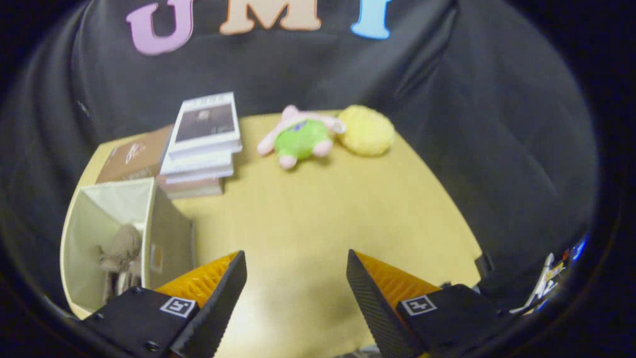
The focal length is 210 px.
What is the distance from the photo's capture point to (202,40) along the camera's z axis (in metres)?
0.482

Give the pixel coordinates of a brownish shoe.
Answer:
(119,249)

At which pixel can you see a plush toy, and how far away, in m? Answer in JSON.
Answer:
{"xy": [302, 137], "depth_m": 0.460}

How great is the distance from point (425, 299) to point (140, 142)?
2.303 ft

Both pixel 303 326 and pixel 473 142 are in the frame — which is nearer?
pixel 303 326

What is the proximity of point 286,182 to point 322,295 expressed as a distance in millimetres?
299

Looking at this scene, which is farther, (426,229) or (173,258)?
(426,229)

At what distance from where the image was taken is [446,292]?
0.231 feet

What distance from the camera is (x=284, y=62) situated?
65.6cm

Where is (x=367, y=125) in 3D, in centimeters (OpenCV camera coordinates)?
(13.4, -16.4, 52.5)

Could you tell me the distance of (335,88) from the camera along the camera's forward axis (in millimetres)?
779

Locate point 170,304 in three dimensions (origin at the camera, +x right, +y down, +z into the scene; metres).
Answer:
(-0.063, 0.065, 0.056)

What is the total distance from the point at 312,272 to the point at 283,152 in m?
0.306

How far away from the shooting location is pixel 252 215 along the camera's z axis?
40.8 cm

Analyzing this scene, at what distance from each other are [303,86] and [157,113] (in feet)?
2.146

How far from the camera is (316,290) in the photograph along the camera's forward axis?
0.309 m

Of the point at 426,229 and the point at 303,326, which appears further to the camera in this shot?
the point at 426,229

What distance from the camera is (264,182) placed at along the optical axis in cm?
47.8

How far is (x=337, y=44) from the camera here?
625 millimetres
